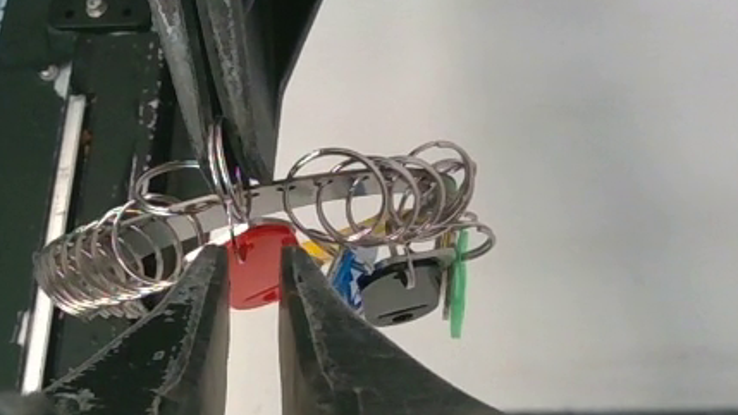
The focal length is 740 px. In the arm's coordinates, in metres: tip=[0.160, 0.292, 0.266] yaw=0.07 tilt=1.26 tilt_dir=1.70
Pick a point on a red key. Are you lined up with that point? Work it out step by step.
Red key: pixel (257, 247)
Spot straight below the gripper: (266, 281)
Offset right in the picture ≈ -0.002 m
Offset up in the picture ≈ 0.006 m
Picture right, in the arm's axes = (cos(yaw), sin(yaw)) = (cos(0.07), sin(0.07)) = (0.998, 0.070)
Picture up, in the arm's axes = (-sin(yaw), cos(yaw)) = (-0.070, 0.998)
Move = offset right · picture right + offset up · picture up = -0.002 · (0.998, 0.070) + 0.006 · (-0.070, 0.998) = (-0.002, 0.006) m
Goal = tip + move = (0.160, 0.292) + (-0.002, 0.006) = (0.158, 0.298) m
Length of the move = √((-0.002)² + 0.006²) = 0.006 m
Lined up (within 0.02 m)? 0.006 < 0.02, so yes
